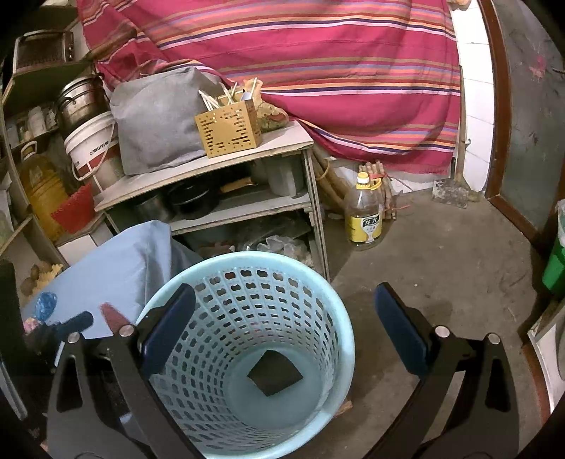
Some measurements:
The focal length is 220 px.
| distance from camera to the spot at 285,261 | 259 millimeters |
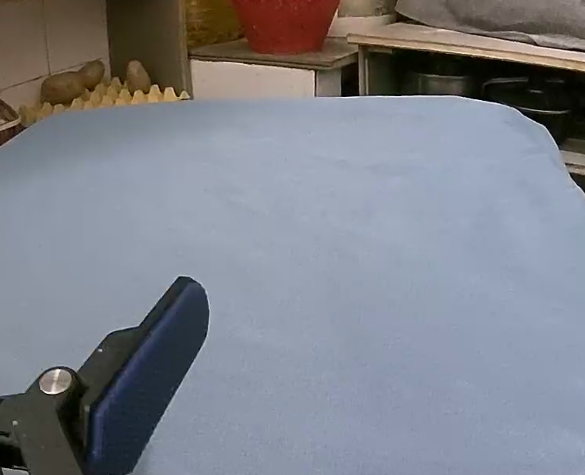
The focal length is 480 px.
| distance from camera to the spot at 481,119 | 563 millimeters |
